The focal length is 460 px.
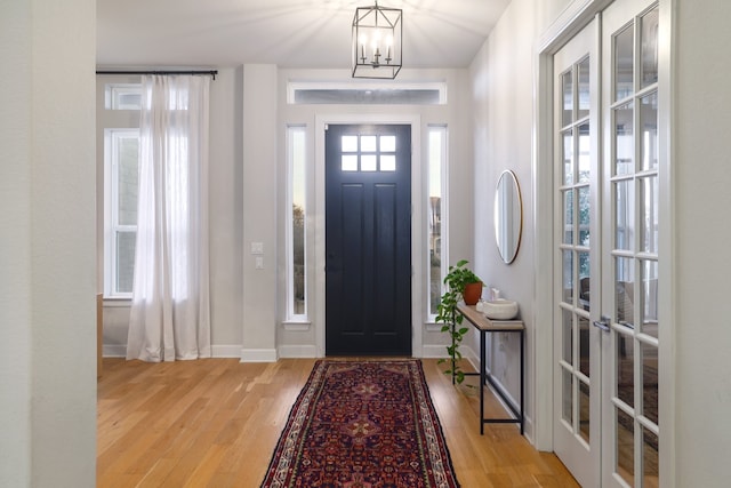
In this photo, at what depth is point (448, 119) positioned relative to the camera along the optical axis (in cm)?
474

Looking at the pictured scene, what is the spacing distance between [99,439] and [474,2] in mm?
3924

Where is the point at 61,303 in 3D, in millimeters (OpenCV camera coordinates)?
(-761, 149, 1139)

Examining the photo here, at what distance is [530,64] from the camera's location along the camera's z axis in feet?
9.48

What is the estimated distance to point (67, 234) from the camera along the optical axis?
3.82ft

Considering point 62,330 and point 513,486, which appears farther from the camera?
point 513,486

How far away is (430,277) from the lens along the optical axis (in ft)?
15.8

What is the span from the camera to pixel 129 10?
3496 mm

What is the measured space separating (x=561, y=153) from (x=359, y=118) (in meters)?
2.55

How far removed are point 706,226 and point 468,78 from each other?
12.2 ft

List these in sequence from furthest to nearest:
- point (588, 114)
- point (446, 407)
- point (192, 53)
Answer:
point (192, 53)
point (446, 407)
point (588, 114)

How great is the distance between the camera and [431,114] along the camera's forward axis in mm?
4750

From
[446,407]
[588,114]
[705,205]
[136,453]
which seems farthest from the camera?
[446,407]

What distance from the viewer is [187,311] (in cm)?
462

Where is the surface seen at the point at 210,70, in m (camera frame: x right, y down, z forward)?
(-1.60, -1.79, 4.71)

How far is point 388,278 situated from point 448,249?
688 millimetres

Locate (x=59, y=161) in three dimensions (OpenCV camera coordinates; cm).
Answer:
(-76, -20, 113)

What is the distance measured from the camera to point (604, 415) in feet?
6.93

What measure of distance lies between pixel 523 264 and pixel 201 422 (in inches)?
96.3

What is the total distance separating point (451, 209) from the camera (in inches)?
186

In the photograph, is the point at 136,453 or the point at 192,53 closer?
the point at 136,453

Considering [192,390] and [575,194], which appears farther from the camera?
[192,390]

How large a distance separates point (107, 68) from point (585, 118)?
15.2 feet
